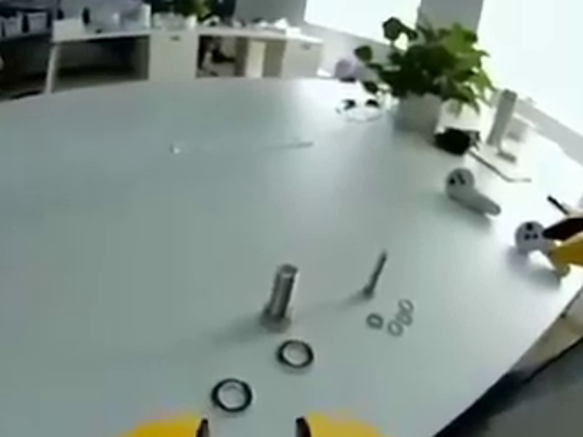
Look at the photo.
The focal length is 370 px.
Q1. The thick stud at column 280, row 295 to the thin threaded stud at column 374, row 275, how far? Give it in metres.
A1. 0.122

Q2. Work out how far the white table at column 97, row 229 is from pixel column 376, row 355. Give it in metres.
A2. 0.359

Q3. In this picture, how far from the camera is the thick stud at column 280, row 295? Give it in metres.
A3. 0.334

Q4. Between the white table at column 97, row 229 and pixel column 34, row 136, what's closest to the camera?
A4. white table at column 97, row 229

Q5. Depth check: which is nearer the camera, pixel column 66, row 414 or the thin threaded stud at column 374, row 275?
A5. pixel column 66, row 414

